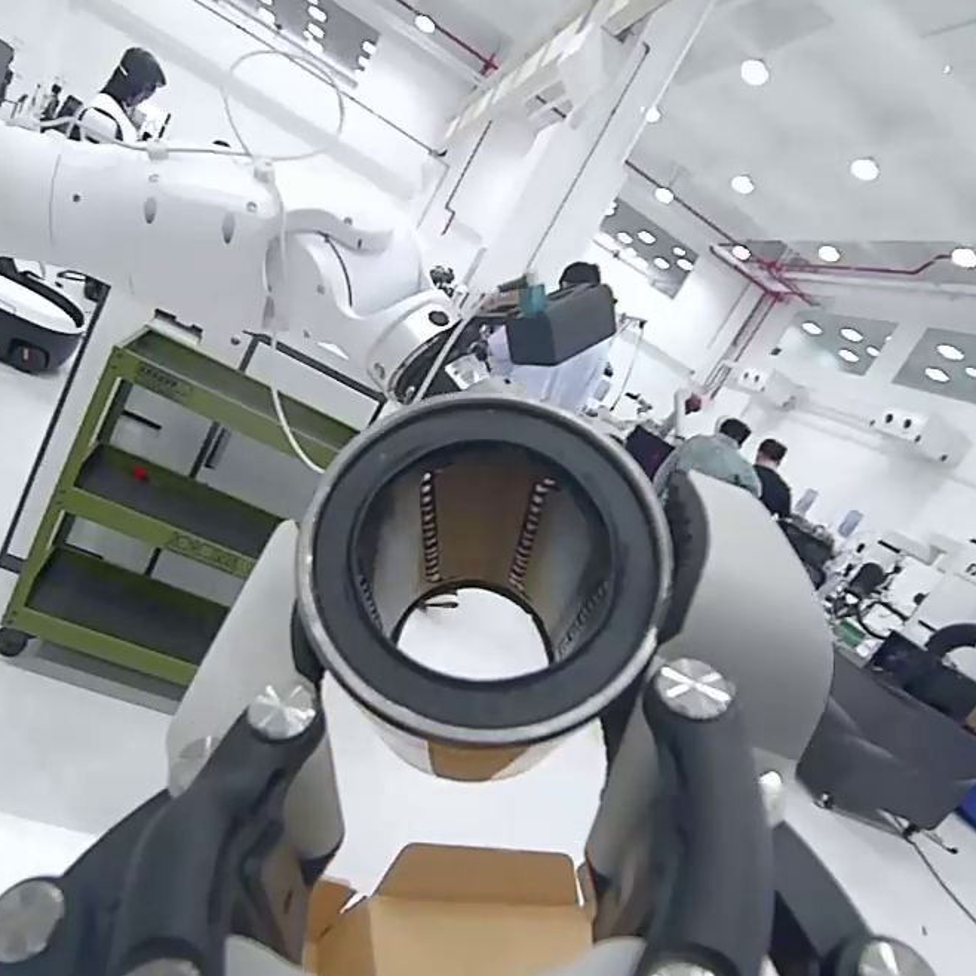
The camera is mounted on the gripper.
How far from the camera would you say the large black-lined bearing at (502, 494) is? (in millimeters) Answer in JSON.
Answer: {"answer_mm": 114}
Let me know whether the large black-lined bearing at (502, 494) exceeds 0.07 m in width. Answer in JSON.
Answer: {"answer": false}
